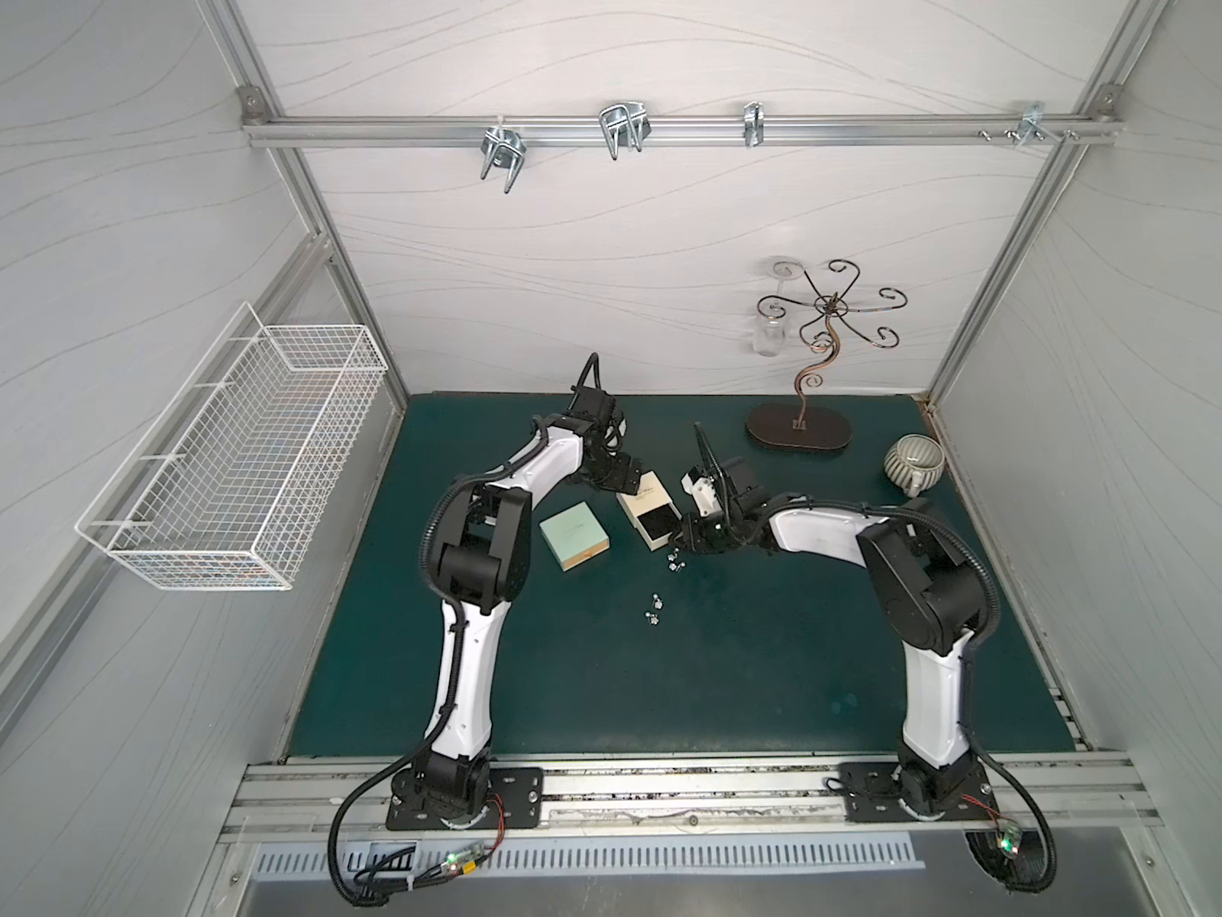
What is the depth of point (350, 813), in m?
0.68
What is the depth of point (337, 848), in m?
0.69
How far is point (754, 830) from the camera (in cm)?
73.1
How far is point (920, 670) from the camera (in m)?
0.60
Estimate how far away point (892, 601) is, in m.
0.55
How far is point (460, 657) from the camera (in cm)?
61.8
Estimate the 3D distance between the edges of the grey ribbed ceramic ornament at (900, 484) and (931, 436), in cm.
13.1
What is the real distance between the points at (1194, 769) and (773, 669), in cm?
51.8
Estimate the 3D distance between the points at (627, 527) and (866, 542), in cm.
54.1
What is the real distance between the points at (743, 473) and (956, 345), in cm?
64.6
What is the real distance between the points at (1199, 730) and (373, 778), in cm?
99.9
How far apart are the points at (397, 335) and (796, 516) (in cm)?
88.4
